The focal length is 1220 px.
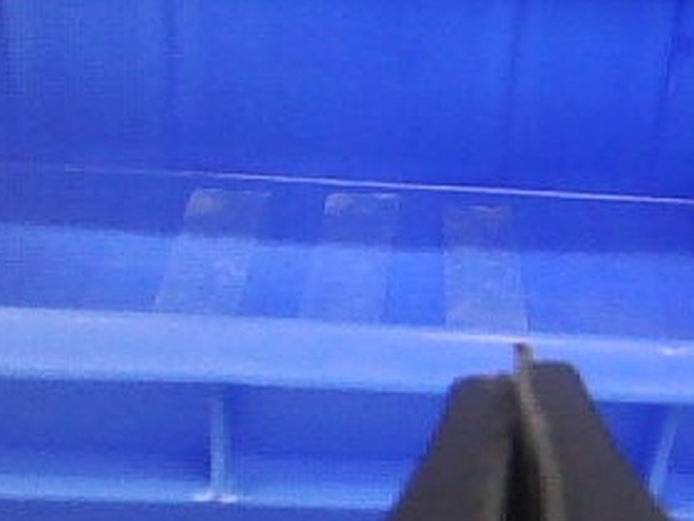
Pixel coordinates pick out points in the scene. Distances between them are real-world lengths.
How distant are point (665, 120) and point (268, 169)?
168 millimetres

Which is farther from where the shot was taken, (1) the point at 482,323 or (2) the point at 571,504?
(1) the point at 482,323

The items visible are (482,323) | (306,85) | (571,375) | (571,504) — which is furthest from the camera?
(306,85)

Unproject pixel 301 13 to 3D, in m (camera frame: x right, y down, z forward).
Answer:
(-0.018, -0.097, 0.480)

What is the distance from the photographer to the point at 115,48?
49.4cm

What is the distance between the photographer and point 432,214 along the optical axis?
1.669 ft

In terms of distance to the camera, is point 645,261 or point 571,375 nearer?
point 571,375

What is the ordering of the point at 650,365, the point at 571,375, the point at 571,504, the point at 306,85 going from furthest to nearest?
the point at 306,85, the point at 650,365, the point at 571,375, the point at 571,504

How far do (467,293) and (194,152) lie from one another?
0.133 m

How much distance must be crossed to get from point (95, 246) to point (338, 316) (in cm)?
10.1

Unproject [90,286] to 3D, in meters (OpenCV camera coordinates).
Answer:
(-0.093, 0.009, 0.468)

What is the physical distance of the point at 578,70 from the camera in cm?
48.6

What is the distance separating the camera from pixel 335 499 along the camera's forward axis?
19.7 cm

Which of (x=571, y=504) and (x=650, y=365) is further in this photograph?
(x=650, y=365)

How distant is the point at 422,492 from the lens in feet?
0.301

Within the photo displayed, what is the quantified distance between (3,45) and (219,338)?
0.345 metres

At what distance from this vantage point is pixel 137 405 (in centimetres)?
19.3

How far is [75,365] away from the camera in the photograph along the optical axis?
0.183 meters

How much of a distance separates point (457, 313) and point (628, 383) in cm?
28.0

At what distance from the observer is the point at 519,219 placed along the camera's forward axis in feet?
1.662

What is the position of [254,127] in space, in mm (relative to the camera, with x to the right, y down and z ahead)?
(-38, -55, 510)

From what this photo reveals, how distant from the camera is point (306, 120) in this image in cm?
50.7

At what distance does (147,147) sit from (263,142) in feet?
0.157
